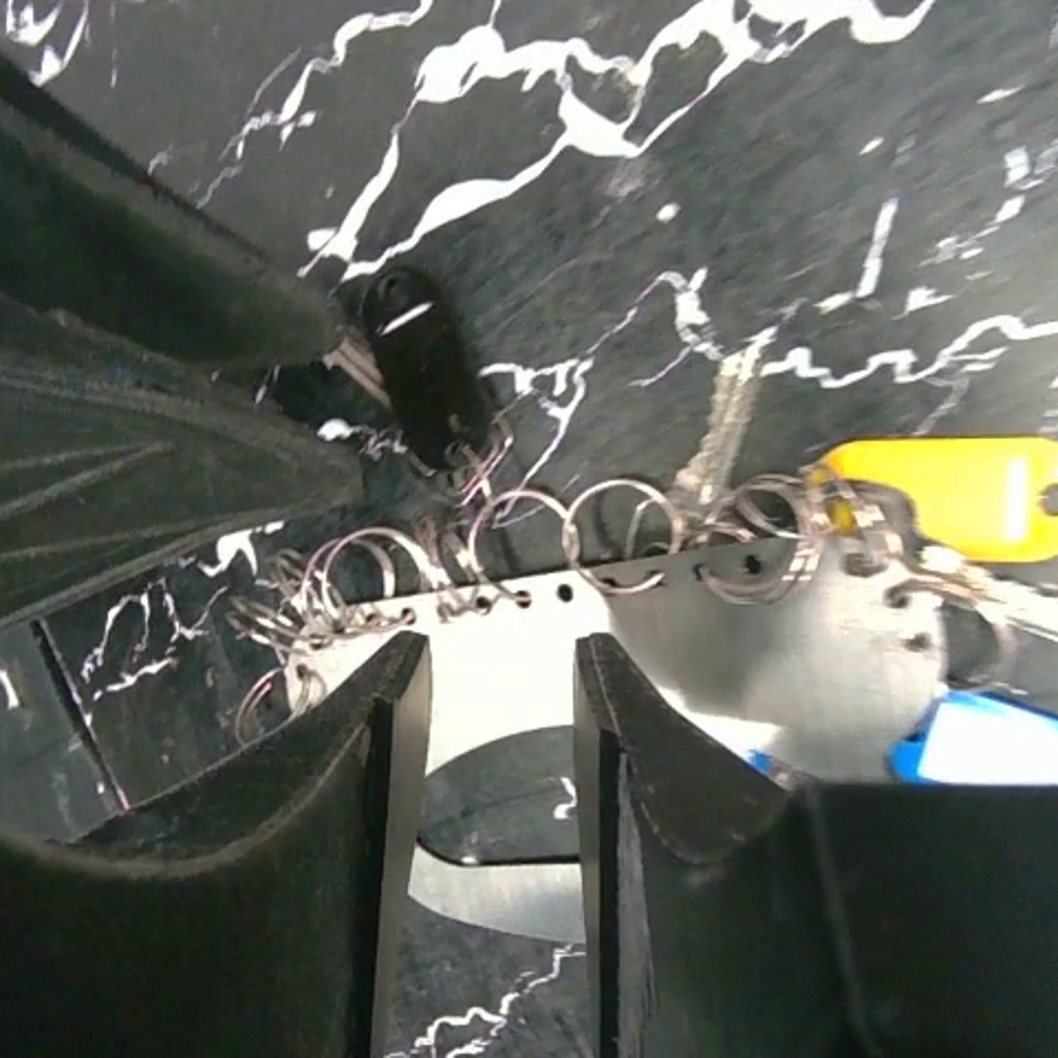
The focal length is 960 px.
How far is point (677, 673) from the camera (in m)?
0.20
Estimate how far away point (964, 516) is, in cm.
17.2
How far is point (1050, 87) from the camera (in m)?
0.16
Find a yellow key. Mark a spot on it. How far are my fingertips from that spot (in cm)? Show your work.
Where the fingertips would meet: at (495, 652), depth ≈ 14.9 cm
Yellow key: at (1001, 490), depth ≈ 16.9 cm
Ahead = object depth − fingertip depth = 16.9 − 14.9 = 2.0 cm
Right of the fingertips ≈ 8.9 cm
Down from the fingertips ≈ -2.6 cm
Distance = √(ahead² + right² + down²) = √(2.0² + 8.9² + (-2.6)²) = 9.5 cm
